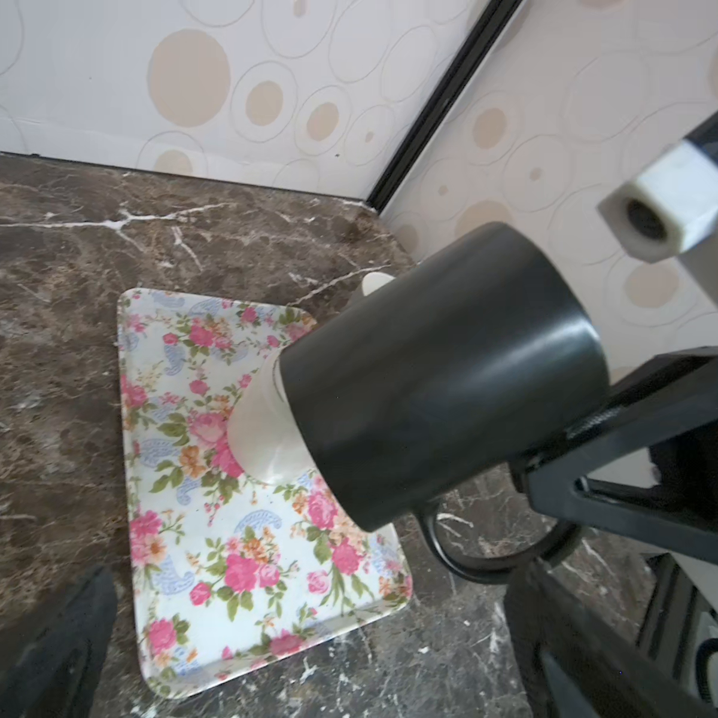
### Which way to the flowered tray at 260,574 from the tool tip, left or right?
Left

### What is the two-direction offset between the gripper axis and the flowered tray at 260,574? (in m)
Left: 0.033 metres, down: 0.175 metres

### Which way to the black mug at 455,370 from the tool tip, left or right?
Right

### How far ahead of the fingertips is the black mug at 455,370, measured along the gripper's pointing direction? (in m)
0.055 metres

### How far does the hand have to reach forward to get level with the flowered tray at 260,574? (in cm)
13.5 centimetres

